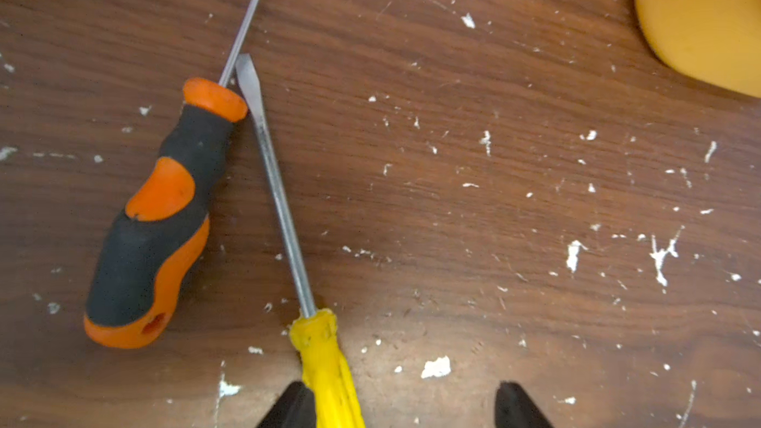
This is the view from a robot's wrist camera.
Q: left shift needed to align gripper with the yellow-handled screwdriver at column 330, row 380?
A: Yep.
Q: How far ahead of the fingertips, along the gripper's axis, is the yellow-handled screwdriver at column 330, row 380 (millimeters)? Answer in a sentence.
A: The forward distance from the fingertips along the gripper's axis to the yellow-handled screwdriver at column 330, row 380 is 22 millimeters.
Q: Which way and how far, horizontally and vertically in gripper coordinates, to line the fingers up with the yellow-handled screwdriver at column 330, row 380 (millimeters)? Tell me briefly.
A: It's 24 millimeters left and 27 millimeters down.
